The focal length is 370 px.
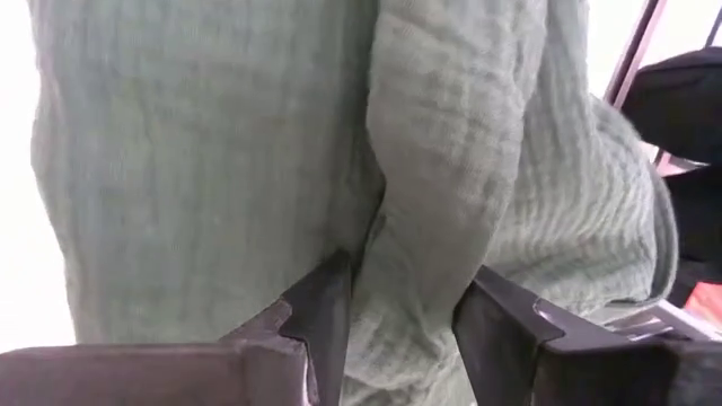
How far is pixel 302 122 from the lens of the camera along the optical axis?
0.102 metres

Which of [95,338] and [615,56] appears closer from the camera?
[95,338]

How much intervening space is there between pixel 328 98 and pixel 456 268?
56 mm

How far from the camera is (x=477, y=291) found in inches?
3.19

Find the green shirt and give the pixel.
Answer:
[416,226]

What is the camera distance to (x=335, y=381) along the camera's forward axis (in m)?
0.080

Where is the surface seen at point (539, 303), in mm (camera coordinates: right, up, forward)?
(34, -19, 71)

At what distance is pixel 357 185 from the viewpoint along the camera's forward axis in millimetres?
109

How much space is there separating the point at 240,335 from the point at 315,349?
0.013m

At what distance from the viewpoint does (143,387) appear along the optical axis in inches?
1.43

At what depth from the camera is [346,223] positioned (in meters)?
0.112

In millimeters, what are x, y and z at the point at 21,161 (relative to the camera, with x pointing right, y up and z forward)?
(-100, 13, 106)

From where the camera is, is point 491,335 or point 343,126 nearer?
point 491,335

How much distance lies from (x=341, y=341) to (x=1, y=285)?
0.110 metres

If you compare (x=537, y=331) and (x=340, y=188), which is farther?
(x=340, y=188)

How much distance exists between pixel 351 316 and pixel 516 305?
44 millimetres

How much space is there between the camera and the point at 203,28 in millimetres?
94

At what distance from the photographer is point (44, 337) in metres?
0.122
